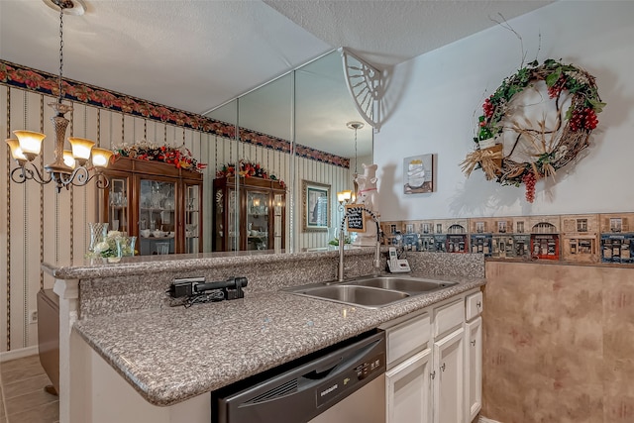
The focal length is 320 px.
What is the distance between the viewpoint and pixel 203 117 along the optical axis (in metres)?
4.30

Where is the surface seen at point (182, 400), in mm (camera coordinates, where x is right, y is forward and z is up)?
(-256, 615, -361)

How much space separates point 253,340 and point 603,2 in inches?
91.5

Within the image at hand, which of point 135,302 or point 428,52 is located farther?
point 428,52

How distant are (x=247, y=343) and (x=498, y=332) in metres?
1.71

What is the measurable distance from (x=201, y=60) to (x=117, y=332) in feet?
8.50

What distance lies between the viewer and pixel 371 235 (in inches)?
91.7

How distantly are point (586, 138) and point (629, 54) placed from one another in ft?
1.45

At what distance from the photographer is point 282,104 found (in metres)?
3.38

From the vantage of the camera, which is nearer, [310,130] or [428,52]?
[428,52]

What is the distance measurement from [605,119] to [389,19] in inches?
50.9

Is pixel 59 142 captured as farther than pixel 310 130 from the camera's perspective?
No

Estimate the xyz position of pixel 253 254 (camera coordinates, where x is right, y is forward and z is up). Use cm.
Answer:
(-33, 166, -22)

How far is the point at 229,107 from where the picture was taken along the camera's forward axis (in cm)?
389

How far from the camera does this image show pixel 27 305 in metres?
3.01

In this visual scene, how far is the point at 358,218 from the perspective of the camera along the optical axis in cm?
231

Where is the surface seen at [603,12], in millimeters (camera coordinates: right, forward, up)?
(1482, 1666, 1029)

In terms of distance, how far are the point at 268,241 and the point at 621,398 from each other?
3132 mm

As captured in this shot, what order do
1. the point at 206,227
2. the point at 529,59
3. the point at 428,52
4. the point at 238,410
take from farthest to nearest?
1. the point at 206,227
2. the point at 428,52
3. the point at 529,59
4. the point at 238,410

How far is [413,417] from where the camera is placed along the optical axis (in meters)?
1.33

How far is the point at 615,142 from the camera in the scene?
1619mm

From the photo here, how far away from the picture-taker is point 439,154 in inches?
88.4

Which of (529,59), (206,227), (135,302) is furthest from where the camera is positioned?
(206,227)
